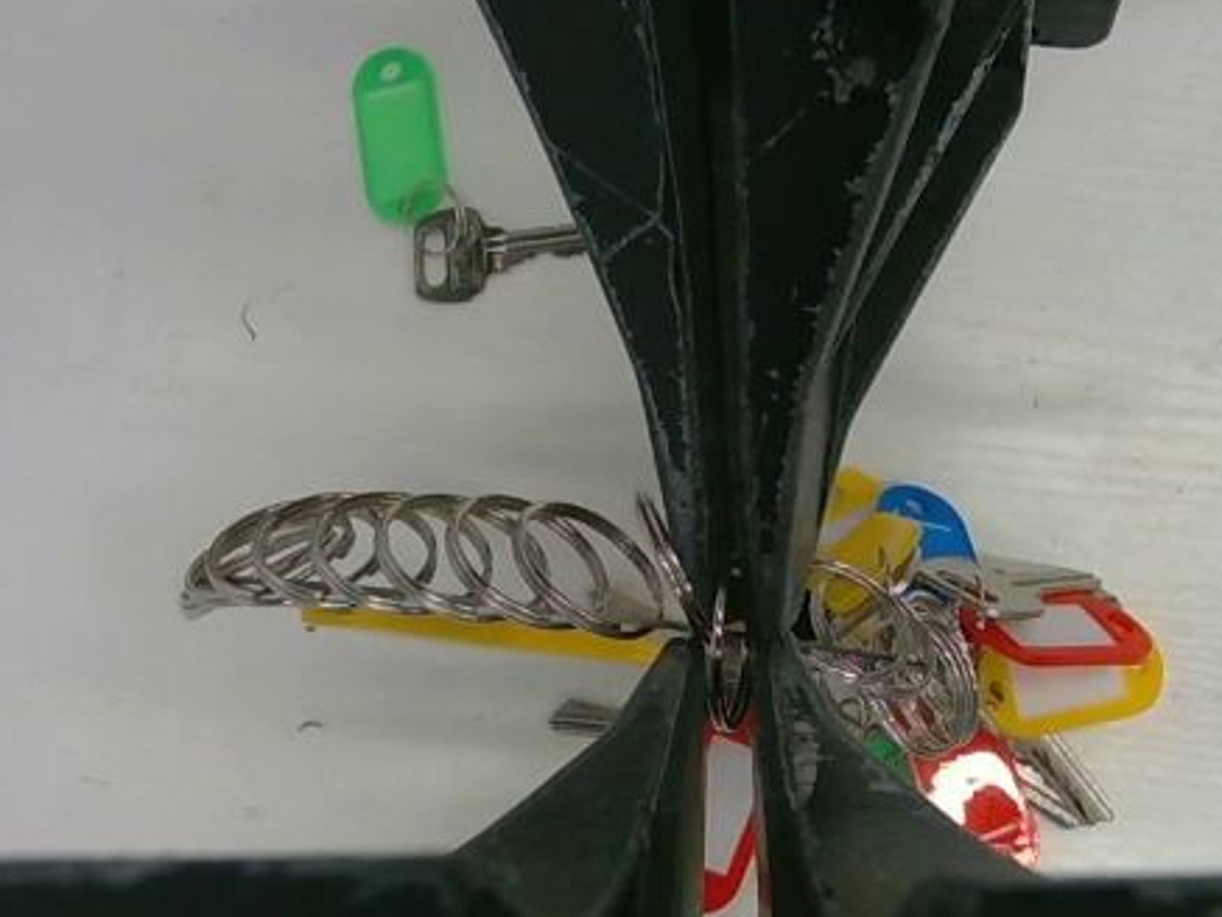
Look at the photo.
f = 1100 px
**Question:** With the camera turning rightward, would whatever is at the centre of the current view leave the shot earlier or later than the green-tagged key at 395,85?
**Answer:** Later.

**Question:** With a gradient filter shading the upper part of the frame, which of the green-tagged key at 395,85 or the yellow tag at 1027,700 receives heavier shading?
**Answer:** The green-tagged key.

**Question:** Picture this frame reflected across its horizontal center line. On which side of the yellow tag at 1027,700, left or right, does the green-tagged key at 395,85 land?
**Answer:** Left.

